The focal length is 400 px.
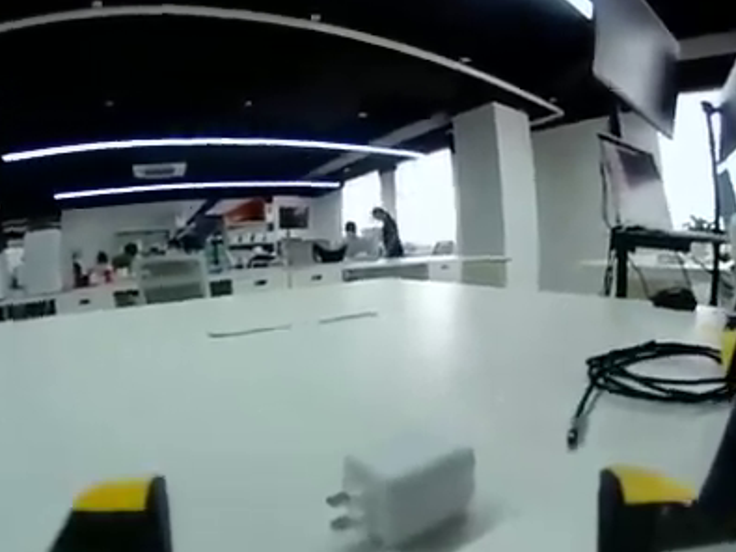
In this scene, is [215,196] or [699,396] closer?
[699,396]

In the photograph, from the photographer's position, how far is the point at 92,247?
18.596 ft

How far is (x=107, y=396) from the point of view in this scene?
0.984 feet

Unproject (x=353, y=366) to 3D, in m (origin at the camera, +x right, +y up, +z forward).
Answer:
(-0.016, -0.093, 0.397)

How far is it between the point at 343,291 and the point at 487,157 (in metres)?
3.978

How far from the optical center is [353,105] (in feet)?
14.947

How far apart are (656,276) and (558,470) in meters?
1.862

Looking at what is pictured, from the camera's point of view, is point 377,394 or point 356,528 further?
point 377,394

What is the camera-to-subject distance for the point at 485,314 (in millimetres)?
640

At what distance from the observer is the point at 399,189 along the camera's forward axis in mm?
6371

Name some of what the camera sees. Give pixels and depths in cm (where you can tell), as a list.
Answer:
- white table [56, 429]: 21.8 cm
- white charger adapter [405, 491]: 12.7 cm
- coiled black Type-C cable [664, 372]

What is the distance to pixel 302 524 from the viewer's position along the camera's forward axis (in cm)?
14.8

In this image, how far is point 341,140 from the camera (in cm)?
571.7

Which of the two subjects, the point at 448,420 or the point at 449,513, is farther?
the point at 448,420

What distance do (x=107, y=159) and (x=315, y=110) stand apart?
3.177 metres

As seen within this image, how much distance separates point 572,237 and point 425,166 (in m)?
2.562

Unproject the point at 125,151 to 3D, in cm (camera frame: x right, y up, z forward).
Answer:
(-342.9, 179.2, 458.7)

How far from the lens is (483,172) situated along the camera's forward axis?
4.533 meters
